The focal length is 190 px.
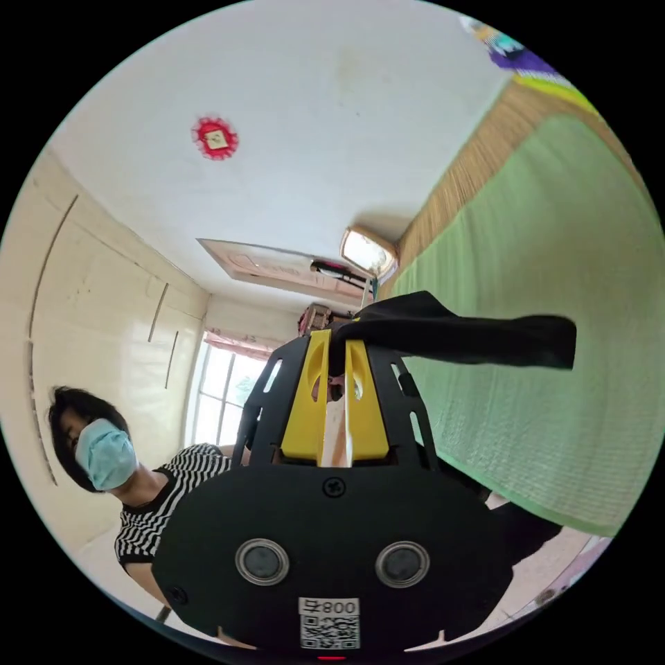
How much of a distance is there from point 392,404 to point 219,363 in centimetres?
422.7

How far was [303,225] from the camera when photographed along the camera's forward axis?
1147 mm

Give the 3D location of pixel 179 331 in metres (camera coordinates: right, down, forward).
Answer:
(-2.595, -0.145, 2.757)

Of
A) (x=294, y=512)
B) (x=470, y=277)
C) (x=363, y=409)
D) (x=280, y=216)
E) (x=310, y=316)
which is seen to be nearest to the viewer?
(x=294, y=512)

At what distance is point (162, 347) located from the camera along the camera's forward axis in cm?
242.2

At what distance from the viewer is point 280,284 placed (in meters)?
2.42

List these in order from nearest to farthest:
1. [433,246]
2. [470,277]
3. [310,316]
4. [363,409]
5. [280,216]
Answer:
[363,409] < [470,277] < [433,246] < [280,216] < [310,316]

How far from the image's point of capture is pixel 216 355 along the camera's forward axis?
3.60 metres

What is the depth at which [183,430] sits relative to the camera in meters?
3.26

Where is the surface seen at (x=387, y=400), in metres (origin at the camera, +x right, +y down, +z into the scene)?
(0.024, 0.025, 0.076)

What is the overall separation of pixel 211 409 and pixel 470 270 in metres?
4.61

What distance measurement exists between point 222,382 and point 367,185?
406.8 cm

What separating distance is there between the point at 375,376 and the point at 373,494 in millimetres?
52

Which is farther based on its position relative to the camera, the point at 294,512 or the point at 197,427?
the point at 197,427

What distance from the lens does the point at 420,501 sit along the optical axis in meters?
0.04

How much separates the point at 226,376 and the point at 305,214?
11.661 feet

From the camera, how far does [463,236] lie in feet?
1.50

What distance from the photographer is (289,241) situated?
1.38 metres

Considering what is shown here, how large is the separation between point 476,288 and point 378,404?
1.702ft

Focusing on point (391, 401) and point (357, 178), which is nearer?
point (391, 401)

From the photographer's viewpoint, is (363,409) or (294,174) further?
(294,174)

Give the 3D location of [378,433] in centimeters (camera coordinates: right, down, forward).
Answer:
(1.8, 3.4, 6.5)

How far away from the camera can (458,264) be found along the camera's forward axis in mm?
490
